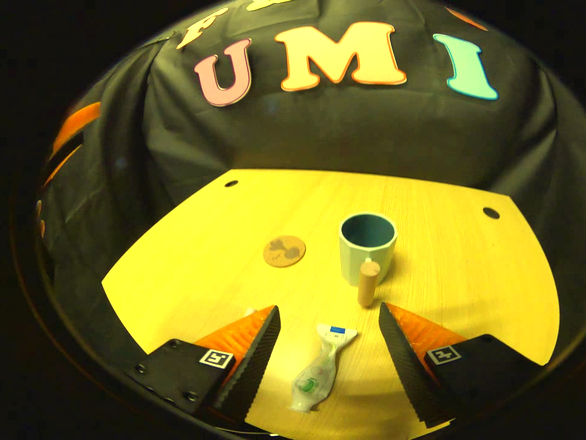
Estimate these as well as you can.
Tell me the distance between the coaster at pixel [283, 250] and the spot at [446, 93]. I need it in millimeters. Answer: 656
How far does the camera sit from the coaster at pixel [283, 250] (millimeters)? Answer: 369
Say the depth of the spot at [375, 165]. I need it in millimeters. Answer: 588
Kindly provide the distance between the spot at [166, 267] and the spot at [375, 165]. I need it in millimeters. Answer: 694
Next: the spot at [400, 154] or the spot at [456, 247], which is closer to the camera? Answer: spot at [456, 247]
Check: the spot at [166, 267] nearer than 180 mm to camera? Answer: no
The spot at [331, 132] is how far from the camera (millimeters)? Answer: 567
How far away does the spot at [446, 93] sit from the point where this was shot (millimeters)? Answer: 312
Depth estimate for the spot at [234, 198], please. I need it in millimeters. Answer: 611
